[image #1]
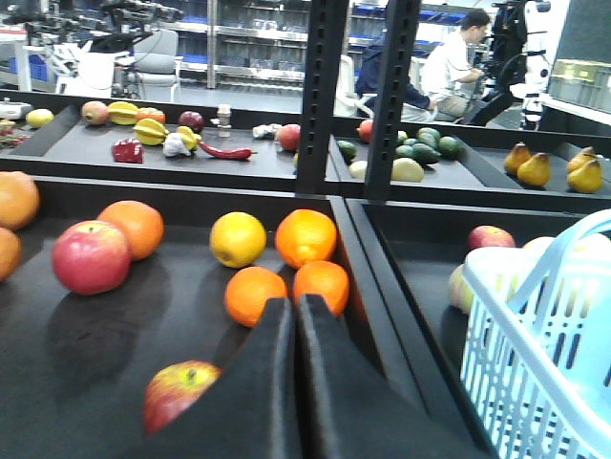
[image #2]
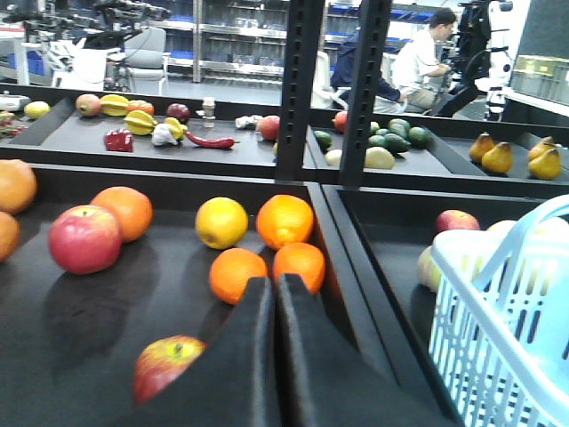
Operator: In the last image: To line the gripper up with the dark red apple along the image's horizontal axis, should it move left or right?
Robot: Left
